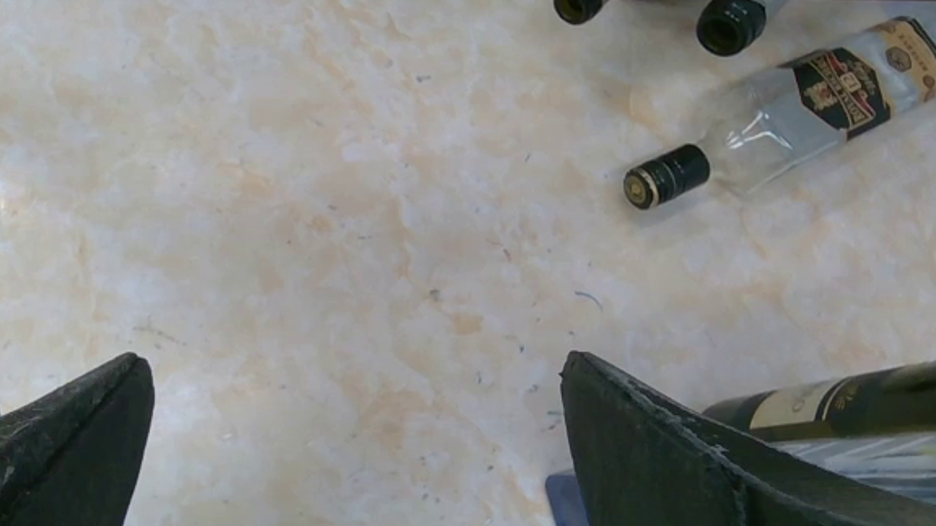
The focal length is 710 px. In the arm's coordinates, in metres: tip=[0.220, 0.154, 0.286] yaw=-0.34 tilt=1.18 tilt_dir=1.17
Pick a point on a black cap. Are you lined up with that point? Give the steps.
Black cap: at (671, 173)
Spot straight below the gripper: (293, 449)
Offset right in the image: about 0.226 m
Offset up in the image: about 0.167 m
Image right, in the arm's axes = (cos(yaw), sin(yaw)) = (cos(-0.34), sin(-0.34)) = (0.943, -0.333)
Image up, in the arm's axes = (-sin(yaw), cos(yaw)) = (0.333, 0.943)
Move = offset right * image right + offset up * image up = 0.226 * (0.943, -0.333) + 0.167 * (0.333, 0.943) = (0.269, 0.082) m
New position = tip + move = (0.220, 0.154) + (0.269, 0.082) = (0.489, 0.236) m
Distance to move = sqrt(0.269^2 + 0.082^2) = 0.281 m
Lined up (within 0.02 m)? 0.281 >= 0.02, so no
